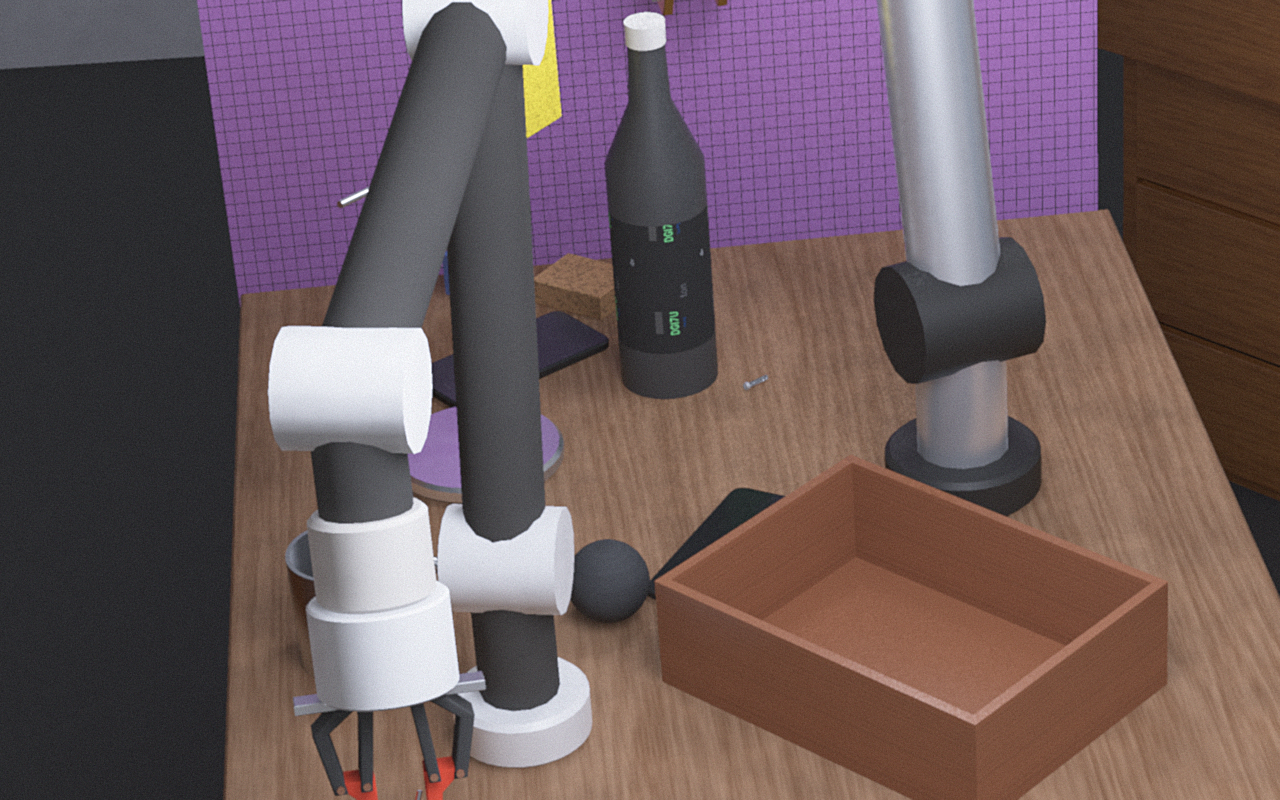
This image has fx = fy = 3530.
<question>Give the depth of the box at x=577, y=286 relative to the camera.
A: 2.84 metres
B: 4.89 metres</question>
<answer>A: 2.84 metres</answer>
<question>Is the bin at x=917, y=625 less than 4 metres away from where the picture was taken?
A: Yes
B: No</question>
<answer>A: Yes</answer>
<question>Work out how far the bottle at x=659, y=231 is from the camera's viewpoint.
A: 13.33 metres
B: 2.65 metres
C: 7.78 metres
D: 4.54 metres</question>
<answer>B: 2.65 metres</answer>
